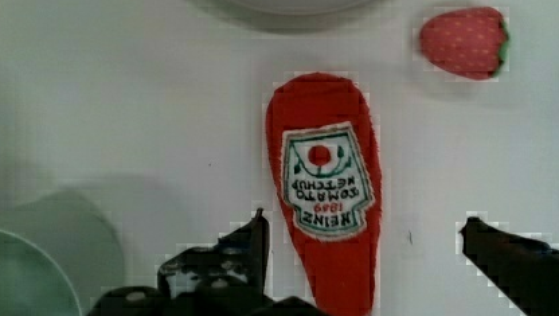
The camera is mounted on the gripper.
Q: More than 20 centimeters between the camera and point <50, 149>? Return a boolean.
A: True
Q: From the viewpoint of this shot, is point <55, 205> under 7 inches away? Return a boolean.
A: False
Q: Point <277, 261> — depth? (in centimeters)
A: 29.6
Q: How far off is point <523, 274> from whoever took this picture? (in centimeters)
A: 13.0
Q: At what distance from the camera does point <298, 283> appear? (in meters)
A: 0.296
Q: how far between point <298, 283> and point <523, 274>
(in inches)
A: 7.3
